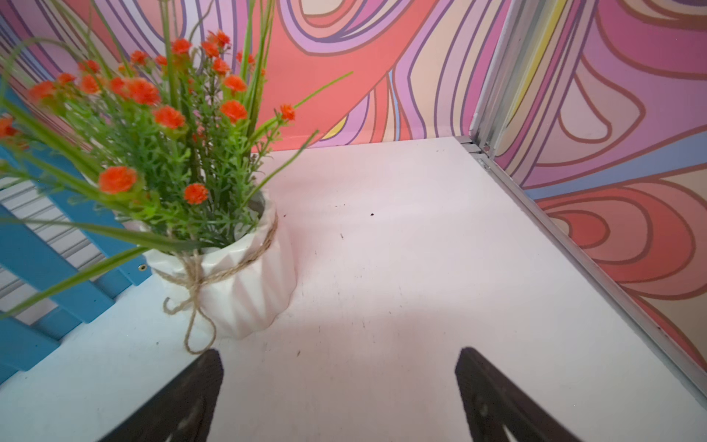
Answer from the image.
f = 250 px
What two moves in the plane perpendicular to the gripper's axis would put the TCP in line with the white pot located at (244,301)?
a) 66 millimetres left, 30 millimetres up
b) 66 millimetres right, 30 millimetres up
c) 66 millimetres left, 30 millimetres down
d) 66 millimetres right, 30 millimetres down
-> c
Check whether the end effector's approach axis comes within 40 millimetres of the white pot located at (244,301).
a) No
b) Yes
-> a
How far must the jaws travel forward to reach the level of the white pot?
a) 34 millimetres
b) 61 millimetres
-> b
